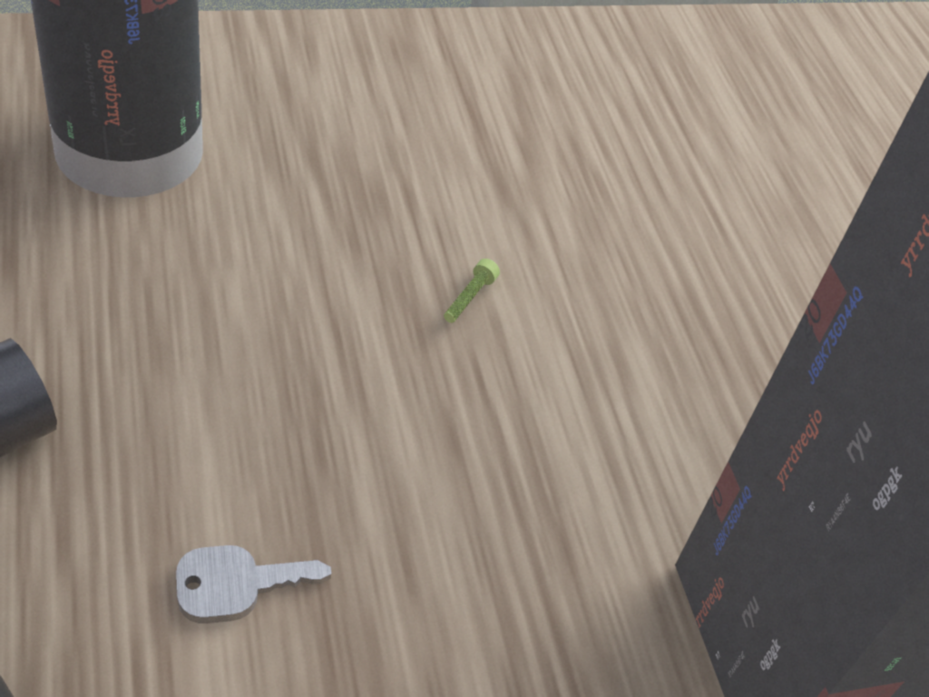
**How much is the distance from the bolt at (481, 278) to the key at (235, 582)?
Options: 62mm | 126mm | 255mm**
126mm

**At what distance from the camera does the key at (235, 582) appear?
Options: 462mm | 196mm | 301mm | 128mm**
301mm

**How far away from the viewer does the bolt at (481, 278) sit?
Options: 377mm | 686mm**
377mm

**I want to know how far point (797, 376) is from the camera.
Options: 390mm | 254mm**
254mm

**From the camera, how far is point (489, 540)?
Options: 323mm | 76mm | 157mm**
323mm

